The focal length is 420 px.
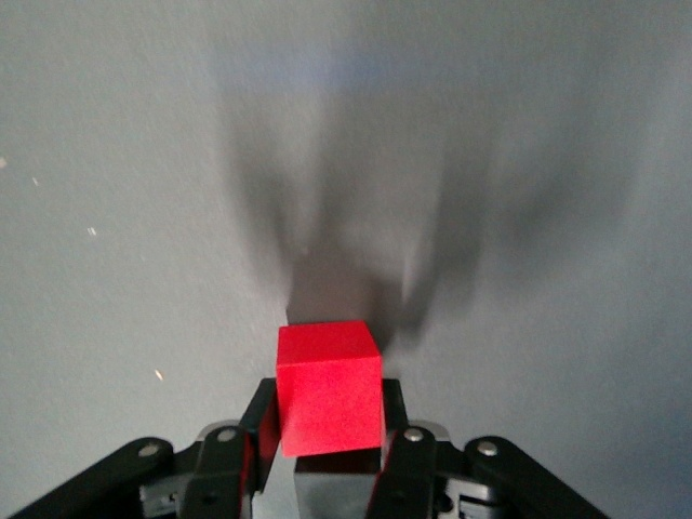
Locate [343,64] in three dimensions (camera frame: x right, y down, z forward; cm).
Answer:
(-0.2, -6.1, 13.0)

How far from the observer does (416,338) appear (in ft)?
0.561

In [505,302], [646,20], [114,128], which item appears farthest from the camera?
[505,302]

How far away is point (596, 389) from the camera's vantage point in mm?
178

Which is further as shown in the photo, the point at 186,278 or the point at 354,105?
the point at 186,278

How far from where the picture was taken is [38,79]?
136 mm

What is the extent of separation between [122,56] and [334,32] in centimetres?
6.8

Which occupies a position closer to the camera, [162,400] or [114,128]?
[114,128]

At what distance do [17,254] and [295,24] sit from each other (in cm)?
13.9

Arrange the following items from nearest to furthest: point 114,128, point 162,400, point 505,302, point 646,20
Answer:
point 646,20 < point 114,128 < point 505,302 < point 162,400

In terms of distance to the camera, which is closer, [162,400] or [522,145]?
[522,145]

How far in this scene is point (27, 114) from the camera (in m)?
0.141

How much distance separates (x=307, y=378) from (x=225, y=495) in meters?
0.058

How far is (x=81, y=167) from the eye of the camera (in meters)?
0.147

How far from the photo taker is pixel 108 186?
150mm

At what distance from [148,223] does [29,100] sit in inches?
2.12

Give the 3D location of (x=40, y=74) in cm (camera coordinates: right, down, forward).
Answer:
(-10.0, -6.1, 13.5)

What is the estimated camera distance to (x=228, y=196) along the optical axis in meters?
0.150

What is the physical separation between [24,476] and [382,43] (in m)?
0.268

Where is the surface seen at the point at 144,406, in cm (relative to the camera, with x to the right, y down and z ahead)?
(-9.5, 6.7, 19.3)

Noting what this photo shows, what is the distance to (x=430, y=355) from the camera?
17.4cm

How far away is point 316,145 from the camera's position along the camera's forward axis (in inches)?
5.54

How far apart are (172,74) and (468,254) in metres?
0.118
